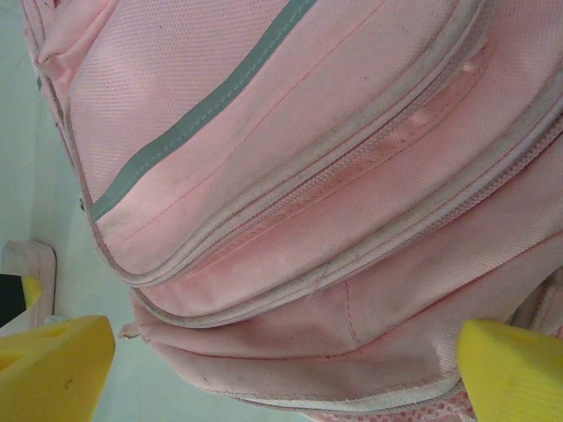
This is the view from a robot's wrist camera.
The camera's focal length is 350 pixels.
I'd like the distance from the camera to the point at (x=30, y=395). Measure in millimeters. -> Depth: 66 millimetres.
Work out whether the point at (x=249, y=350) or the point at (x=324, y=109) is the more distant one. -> The point at (x=249, y=350) lies farther out.
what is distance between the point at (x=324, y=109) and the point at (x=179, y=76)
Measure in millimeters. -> My estimate is 79 millimetres.
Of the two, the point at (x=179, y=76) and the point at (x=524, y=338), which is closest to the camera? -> The point at (x=524, y=338) is the nearer one.
